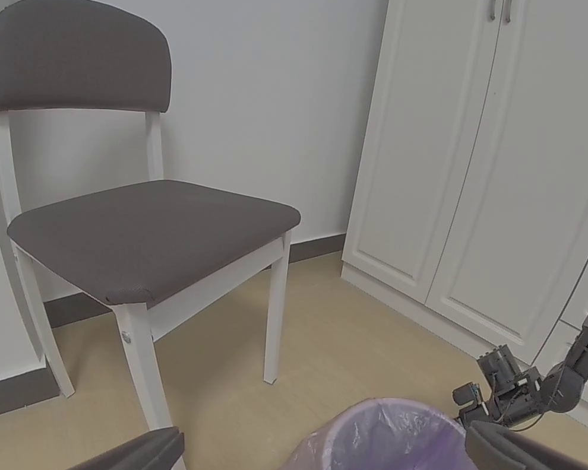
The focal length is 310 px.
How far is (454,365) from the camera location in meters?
0.810

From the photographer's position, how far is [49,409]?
1.688 ft

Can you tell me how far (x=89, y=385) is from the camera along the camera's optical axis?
0.605 metres

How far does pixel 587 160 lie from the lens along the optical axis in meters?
0.556

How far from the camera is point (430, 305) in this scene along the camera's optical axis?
953 millimetres

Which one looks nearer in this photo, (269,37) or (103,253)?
(103,253)

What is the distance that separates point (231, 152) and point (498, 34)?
87.5 centimetres

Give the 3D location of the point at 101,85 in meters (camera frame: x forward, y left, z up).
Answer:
(0.510, 0.360, 0.290)

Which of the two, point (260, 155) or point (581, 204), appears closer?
point (581, 204)

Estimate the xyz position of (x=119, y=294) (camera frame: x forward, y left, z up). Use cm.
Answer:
(26.0, 16.1, -5.1)

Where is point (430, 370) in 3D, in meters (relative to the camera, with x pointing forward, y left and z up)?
(0.791, -0.399, -0.390)

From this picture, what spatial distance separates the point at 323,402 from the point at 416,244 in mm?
594

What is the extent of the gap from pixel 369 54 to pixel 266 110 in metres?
0.576

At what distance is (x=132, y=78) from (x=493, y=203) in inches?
36.66

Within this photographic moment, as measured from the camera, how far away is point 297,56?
3.370 ft

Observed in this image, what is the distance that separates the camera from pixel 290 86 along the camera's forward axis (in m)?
1.058

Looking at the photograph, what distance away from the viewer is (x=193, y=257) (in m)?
0.335

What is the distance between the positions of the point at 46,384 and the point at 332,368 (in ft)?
2.317

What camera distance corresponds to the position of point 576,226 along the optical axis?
59.1cm

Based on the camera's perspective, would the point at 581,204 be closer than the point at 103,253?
No

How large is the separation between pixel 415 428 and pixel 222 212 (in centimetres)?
44.7

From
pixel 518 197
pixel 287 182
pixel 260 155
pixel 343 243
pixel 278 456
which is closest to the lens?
pixel 278 456

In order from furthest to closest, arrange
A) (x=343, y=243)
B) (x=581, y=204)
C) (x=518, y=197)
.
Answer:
(x=343, y=243), (x=518, y=197), (x=581, y=204)
